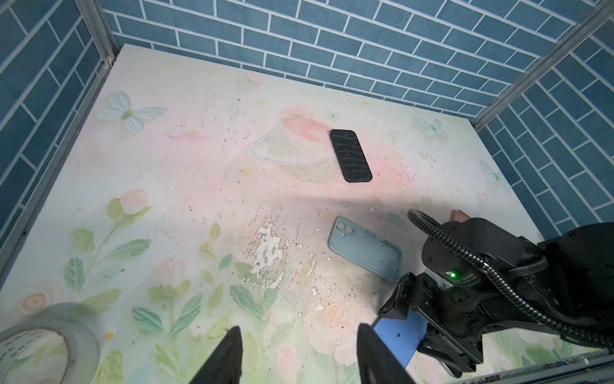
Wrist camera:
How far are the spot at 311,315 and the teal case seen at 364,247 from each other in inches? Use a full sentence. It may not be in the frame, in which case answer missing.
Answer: The distance from the spot at 311,315 to the teal case seen at 364,247 is 6.4 inches.
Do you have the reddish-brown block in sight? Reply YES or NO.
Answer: NO
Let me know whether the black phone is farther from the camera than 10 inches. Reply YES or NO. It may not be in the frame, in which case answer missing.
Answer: YES
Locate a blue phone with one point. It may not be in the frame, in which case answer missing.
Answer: 398,335
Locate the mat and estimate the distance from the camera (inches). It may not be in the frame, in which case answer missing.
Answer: 166,186, 15.2 inches
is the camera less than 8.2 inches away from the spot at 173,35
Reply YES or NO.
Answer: NO
